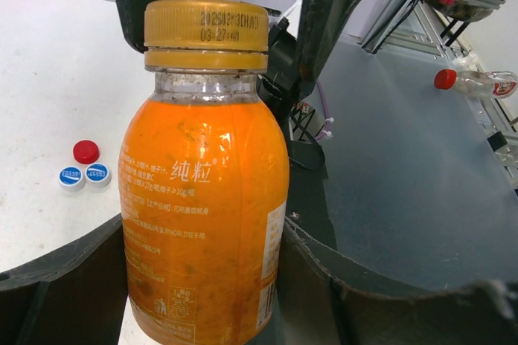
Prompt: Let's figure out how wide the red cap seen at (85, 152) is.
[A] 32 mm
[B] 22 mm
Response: A

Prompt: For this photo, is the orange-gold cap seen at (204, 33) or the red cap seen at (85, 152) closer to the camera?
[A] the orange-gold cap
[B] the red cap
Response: A

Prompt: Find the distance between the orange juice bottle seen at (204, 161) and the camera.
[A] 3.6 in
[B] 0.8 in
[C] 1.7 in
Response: A

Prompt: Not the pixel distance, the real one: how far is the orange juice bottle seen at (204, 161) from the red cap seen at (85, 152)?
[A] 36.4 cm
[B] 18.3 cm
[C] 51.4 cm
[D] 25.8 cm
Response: A

